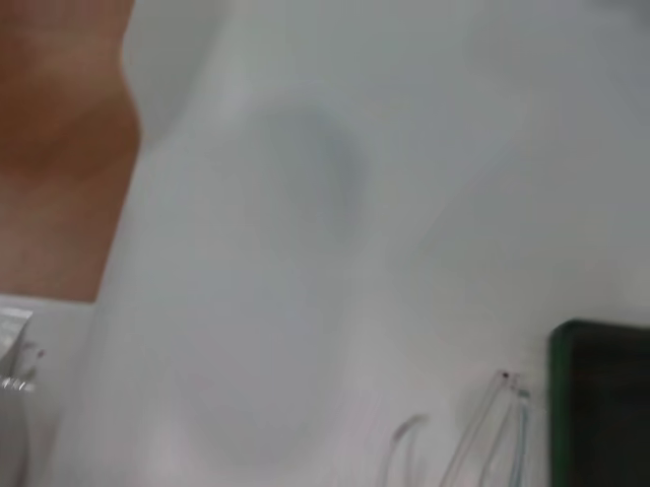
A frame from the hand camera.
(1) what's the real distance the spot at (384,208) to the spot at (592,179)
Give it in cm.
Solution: roughly 11.1 centimetres
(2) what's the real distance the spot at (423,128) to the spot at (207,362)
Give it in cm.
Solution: roughly 15.9 centimetres
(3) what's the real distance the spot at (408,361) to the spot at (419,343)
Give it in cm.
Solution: roughly 1.0 centimetres
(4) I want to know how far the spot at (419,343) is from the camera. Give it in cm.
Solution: 27.9 centimetres.
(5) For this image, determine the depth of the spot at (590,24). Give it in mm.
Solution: About 356 millimetres from the camera.
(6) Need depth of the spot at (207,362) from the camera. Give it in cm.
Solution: Roughly 26.7 centimetres from the viewpoint.
